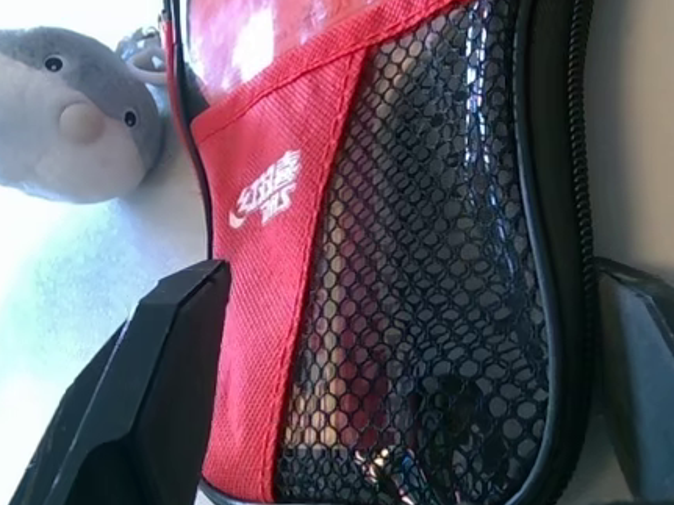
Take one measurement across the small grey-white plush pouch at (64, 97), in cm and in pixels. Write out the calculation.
Real size ≈ 6.5 cm
Edges: (34, 194), (84, 34)
Apparent size = sqrt((84 - 34)^2 + (194 - 34)^2) = 168 px
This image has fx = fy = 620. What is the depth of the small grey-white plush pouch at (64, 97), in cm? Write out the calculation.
Distance from the camera = focal length * real size / apparent size = 620 * 6.5 / 168 = 24.0 cm
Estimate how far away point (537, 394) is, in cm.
11.9
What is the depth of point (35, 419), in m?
0.31
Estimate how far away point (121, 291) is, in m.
0.27
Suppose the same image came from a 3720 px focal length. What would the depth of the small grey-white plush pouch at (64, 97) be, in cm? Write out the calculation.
Distance from the camera = focal length * real size / apparent size = 3720 * 6.5 / 168 = 143.9 cm
